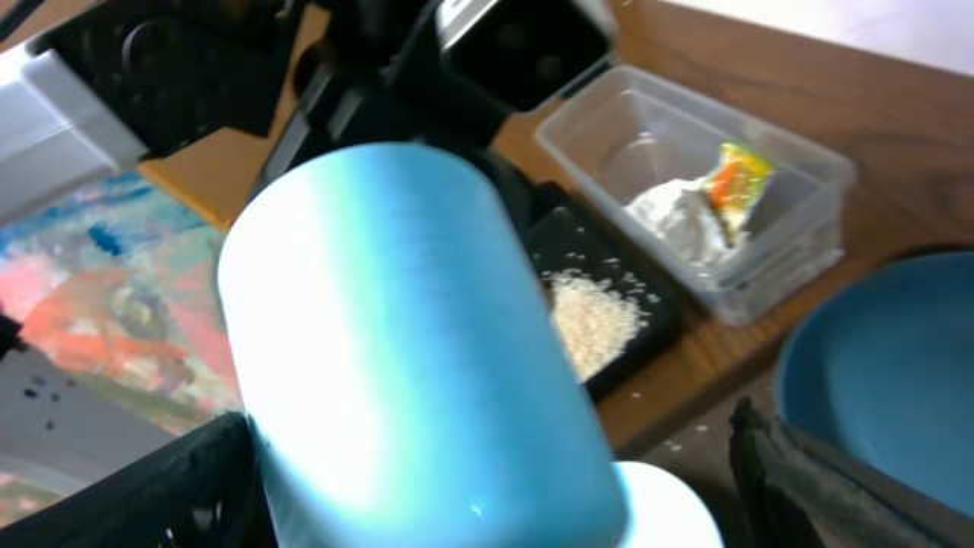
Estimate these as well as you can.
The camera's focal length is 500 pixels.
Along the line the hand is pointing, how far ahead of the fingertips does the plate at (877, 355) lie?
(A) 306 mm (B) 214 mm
B

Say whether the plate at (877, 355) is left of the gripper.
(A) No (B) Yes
A

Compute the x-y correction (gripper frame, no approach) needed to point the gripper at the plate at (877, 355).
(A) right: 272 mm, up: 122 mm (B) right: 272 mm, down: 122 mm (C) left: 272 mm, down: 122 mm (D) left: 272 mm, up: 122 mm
B

